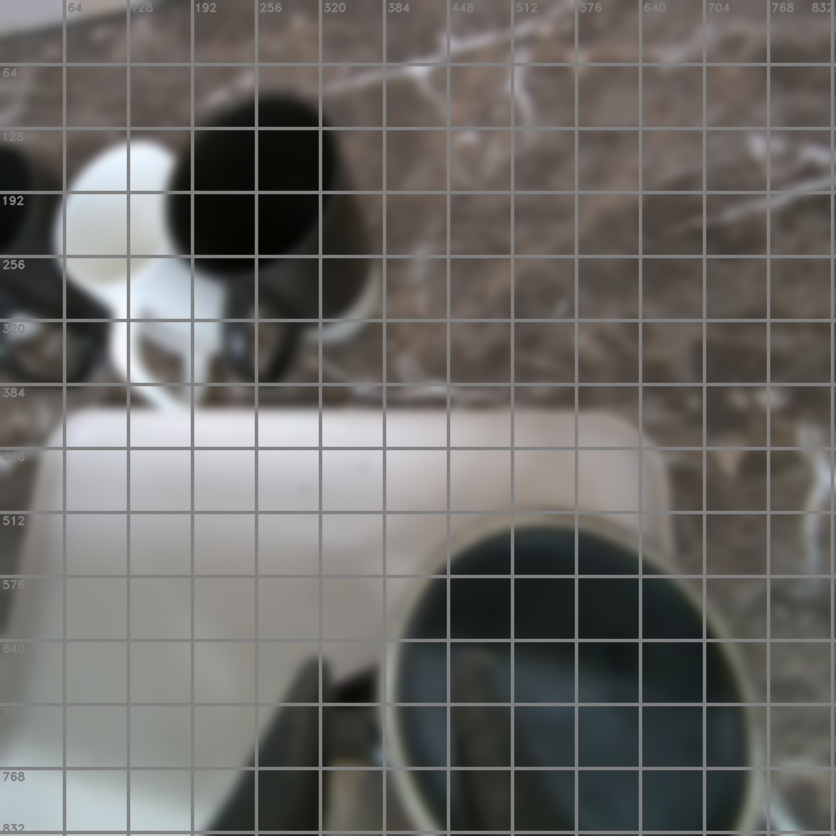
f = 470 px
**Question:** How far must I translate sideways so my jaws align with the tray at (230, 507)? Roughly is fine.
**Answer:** Left by 97mm.

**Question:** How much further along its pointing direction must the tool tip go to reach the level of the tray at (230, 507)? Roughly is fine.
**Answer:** About 174mm.

